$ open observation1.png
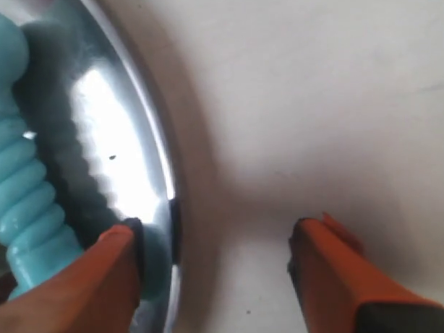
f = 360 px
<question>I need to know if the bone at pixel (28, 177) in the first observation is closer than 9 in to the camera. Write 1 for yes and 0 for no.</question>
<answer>1</answer>
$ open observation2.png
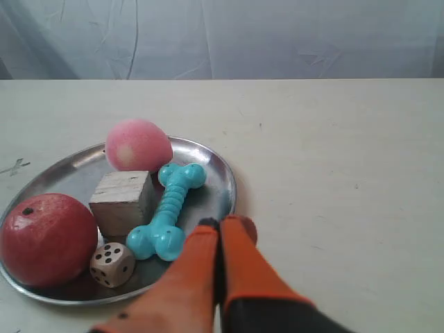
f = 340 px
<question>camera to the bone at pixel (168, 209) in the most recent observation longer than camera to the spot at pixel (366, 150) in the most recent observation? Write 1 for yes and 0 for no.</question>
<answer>0</answer>
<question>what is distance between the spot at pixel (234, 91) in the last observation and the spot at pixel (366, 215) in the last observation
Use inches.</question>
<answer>14.1</answer>
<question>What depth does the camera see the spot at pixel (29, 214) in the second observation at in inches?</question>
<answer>11.6</answer>
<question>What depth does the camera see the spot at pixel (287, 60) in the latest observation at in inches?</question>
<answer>30.6</answer>
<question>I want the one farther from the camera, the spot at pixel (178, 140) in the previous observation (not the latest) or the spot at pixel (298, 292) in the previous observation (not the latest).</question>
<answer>spot at pixel (178, 140) in the previous observation (not the latest)</answer>
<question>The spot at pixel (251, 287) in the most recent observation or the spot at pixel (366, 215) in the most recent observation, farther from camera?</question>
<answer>spot at pixel (366, 215) in the most recent observation</answer>
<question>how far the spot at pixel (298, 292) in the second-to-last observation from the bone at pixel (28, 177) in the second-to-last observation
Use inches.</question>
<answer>4.3</answer>
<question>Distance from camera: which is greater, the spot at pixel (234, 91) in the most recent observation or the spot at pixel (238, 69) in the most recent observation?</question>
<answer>spot at pixel (238, 69) in the most recent observation</answer>
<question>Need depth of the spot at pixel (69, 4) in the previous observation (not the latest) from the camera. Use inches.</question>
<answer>5.4</answer>
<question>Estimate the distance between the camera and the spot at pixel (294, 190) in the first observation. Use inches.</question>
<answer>4.9</answer>
